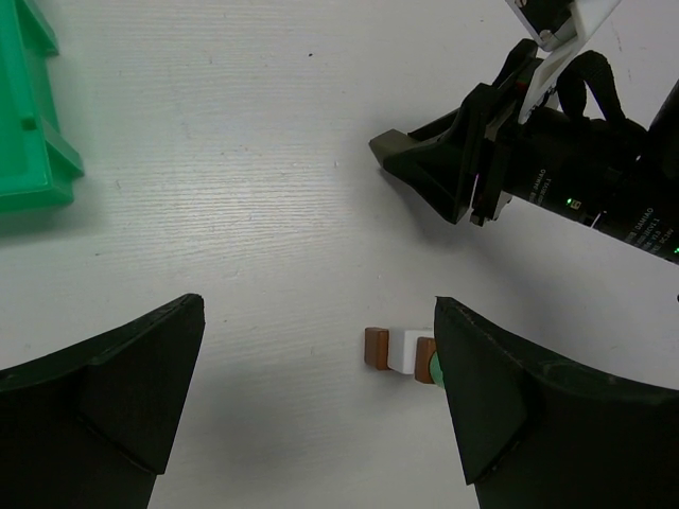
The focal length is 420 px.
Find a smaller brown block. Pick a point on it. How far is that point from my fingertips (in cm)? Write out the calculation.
Where the fingertips would meet: at (316, 305), depth ≈ 14.9 cm
Smaller brown block: at (376, 336), depth ≈ 31.9 cm
Forward = object depth − fingertip depth = 31.9 − 14.9 = 17.0 cm
Right of the fingertips ≈ 3.9 cm
Down from the fingertips ≈ 4.3 cm
Total distance = √(forward² + right² + down²) = √(17.0² + 3.9² + 4.3²) = 18.0 cm
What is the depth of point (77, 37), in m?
0.301
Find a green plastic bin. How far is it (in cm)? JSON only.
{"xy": [40, 164], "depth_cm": 22.1}
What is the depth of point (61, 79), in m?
0.296
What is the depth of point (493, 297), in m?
0.376
